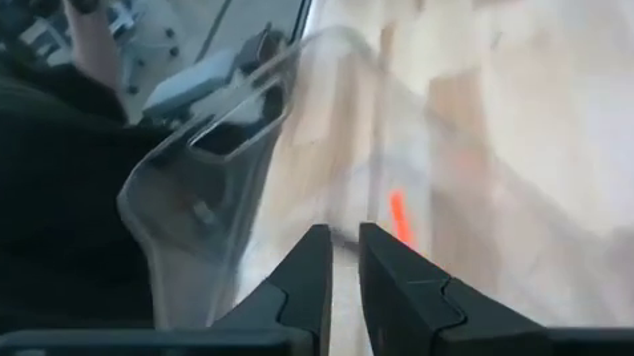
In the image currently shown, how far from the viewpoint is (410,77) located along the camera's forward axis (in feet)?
1.206

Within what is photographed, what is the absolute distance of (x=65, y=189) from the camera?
62.5 cm

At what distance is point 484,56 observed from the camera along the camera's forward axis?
13.43 inches

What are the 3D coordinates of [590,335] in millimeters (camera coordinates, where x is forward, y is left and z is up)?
(36, -22, -13)

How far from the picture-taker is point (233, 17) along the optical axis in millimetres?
2925

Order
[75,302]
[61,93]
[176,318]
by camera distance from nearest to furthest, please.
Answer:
[176,318], [75,302], [61,93]

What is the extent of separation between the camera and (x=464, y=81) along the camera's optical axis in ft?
1.101

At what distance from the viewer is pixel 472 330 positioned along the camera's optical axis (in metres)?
0.059

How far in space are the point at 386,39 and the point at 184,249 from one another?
0.890 ft

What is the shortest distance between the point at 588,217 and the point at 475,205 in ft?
0.194

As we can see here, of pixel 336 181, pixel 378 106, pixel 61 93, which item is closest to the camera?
pixel 336 181

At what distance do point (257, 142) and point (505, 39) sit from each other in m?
0.214

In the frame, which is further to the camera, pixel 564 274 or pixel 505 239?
pixel 505 239

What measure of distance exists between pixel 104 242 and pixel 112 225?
31 millimetres

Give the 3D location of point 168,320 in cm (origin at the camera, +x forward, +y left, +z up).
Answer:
(27.9, 9.7, -9.3)

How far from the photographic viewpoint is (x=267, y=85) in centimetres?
27.8

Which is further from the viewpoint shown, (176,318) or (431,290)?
(176,318)

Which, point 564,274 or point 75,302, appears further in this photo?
point 75,302

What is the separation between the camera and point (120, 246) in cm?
65.8

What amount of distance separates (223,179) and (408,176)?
131 millimetres

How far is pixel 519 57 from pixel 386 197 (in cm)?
14.7

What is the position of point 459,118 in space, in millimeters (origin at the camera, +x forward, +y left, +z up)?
(315, -103, 43)

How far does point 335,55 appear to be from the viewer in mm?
442
